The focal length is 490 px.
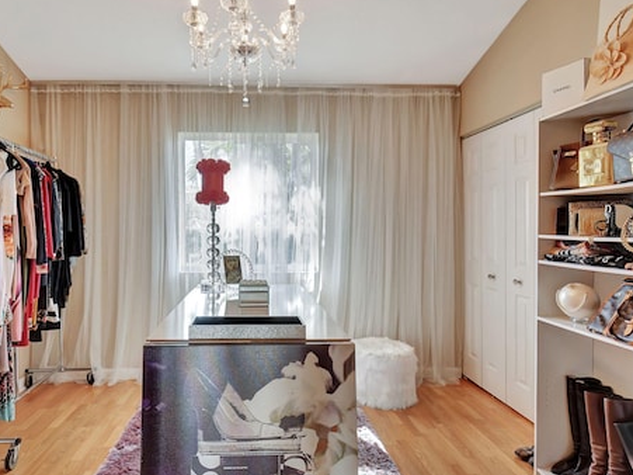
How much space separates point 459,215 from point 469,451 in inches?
81.2

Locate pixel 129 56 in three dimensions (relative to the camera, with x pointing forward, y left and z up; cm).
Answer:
(360, 140, 134)

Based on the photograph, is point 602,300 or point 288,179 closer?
point 602,300

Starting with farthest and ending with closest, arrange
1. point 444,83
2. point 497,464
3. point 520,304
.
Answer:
point 444,83, point 520,304, point 497,464

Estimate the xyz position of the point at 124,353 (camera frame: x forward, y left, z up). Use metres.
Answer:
(3.94, 1.61, -0.96)

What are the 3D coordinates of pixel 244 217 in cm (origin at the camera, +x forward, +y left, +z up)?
(406, 60, 17)

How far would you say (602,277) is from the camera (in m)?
2.64

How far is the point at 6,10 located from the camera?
3058 mm

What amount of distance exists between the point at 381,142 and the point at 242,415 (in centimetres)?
317

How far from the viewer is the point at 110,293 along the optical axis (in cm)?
394

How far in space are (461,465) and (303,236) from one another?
209 cm

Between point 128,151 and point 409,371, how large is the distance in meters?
2.80

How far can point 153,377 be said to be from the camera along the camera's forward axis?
1.46m

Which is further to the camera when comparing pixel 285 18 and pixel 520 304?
pixel 520 304

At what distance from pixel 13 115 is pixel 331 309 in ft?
9.66

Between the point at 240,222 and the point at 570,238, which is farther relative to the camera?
the point at 240,222

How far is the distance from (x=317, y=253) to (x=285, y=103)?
4.22 feet

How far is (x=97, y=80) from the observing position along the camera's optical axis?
3898 mm

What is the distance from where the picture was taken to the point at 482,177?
4036 mm

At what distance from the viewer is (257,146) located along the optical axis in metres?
4.09

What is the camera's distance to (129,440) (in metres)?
2.79

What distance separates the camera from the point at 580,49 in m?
2.98

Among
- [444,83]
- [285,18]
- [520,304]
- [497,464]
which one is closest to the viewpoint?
[285,18]
